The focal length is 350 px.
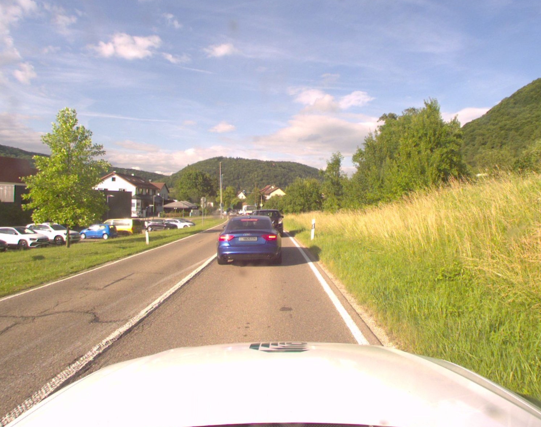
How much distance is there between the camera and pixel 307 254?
11938 millimetres

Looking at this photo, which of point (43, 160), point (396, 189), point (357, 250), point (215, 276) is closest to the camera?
point (215, 276)

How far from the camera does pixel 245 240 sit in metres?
9.35

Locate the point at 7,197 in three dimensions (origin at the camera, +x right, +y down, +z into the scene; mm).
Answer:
(-28480, -1726, 38548)

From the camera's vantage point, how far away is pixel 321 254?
1108 cm

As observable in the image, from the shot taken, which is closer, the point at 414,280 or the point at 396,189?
the point at 414,280

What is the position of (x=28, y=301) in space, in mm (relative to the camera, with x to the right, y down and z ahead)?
(-4153, 1492, 6135)

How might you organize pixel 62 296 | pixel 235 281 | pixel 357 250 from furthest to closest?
pixel 357 250 > pixel 235 281 > pixel 62 296

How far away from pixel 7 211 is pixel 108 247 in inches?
994

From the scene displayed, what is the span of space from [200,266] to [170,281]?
1.95 meters

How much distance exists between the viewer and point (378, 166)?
75.1 feet

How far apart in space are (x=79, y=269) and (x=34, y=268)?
138 inches

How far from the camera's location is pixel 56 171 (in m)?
20.7

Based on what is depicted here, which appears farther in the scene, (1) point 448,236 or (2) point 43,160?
(2) point 43,160

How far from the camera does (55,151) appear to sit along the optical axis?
1923 cm

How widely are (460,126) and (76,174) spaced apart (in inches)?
1072

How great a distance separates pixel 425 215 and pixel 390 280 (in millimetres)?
4430

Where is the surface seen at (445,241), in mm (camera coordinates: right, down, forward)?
(3917, 608, 7855)

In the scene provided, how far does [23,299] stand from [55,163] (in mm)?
15572

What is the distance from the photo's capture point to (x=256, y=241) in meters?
9.36

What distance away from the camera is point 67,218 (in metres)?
19.1

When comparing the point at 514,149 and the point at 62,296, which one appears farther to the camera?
the point at 514,149

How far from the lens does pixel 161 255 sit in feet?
39.9
